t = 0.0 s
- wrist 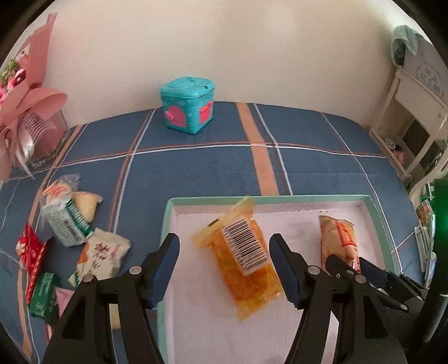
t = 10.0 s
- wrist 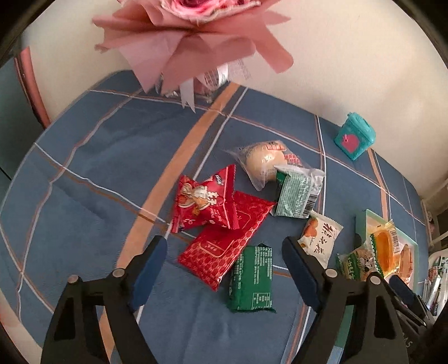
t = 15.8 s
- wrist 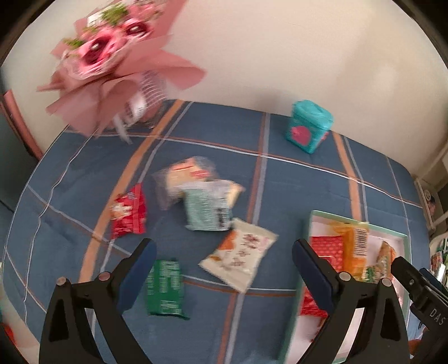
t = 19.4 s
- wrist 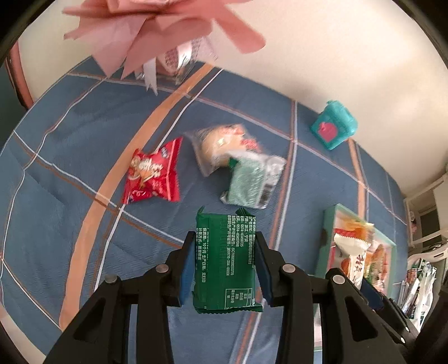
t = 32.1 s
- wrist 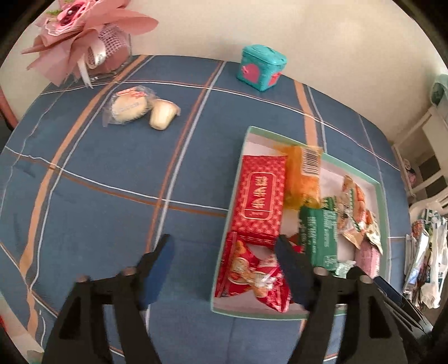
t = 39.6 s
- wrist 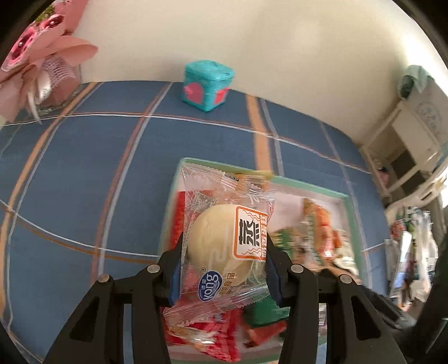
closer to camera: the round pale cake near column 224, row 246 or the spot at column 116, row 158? round pale cake near column 224, row 246
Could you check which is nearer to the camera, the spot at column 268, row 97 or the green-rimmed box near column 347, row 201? green-rimmed box near column 347, row 201
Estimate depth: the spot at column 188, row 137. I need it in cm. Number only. 26.3
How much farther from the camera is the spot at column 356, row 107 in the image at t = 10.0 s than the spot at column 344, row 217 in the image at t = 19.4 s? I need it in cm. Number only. 6.1
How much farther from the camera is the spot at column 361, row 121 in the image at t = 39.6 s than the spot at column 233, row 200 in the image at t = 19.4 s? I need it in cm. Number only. 21.8
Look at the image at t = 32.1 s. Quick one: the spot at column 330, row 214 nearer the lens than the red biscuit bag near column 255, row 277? nope
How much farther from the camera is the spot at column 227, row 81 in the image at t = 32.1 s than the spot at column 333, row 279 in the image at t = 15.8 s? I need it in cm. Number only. 25.0
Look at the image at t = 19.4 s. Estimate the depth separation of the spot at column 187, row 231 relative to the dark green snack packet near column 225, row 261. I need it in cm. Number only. 9.3
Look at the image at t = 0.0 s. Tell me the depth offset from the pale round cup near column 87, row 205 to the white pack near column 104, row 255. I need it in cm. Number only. -2.9
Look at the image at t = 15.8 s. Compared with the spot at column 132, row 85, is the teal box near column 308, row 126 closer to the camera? nope
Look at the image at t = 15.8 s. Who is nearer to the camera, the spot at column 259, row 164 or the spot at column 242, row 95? spot at column 259, row 164
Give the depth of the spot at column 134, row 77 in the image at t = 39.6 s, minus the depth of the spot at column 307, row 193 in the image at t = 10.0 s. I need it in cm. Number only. 13.4
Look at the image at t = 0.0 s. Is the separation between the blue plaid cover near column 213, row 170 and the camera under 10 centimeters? nope
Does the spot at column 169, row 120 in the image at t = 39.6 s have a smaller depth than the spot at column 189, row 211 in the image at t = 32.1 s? nope
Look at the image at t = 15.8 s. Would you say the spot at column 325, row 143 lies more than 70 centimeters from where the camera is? nope
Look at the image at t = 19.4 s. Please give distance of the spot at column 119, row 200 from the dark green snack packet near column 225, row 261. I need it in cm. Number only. 15.8
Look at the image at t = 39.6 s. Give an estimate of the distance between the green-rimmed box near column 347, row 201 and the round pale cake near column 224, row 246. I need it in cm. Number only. 28.8
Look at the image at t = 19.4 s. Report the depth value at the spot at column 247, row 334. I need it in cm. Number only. 16.0
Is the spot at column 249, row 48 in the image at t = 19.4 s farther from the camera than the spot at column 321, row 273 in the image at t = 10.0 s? yep
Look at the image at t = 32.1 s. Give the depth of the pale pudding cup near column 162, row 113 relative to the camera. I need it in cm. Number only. 22.1
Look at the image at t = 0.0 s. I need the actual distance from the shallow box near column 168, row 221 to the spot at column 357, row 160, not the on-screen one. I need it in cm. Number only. 37.5
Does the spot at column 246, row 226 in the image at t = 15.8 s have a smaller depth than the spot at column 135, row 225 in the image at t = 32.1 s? nope
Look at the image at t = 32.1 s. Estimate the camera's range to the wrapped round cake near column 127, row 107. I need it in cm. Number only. 20.3
